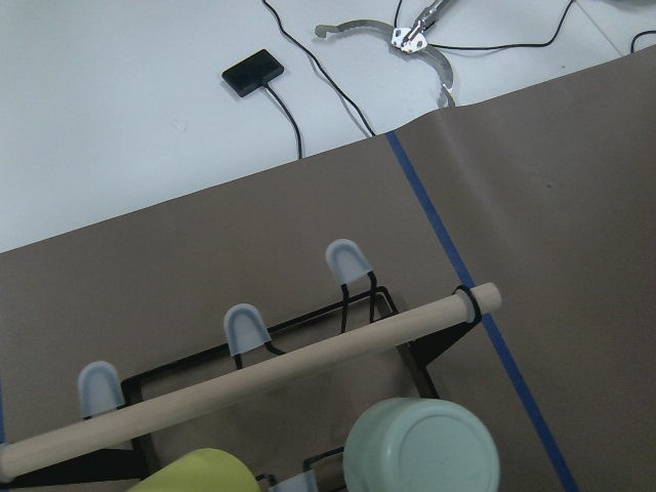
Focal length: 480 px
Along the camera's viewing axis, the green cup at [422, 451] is 8.9 inches out.
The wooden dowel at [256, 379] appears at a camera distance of 8.5 inches.
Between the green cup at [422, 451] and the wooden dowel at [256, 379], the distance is 3.4 inches.
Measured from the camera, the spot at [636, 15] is 27.4 inches away.
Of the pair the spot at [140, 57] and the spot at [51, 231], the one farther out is the spot at [140, 57].
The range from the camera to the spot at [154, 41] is 26.6 inches.
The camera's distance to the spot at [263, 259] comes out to 17.1 inches.
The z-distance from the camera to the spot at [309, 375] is 8.7 inches.
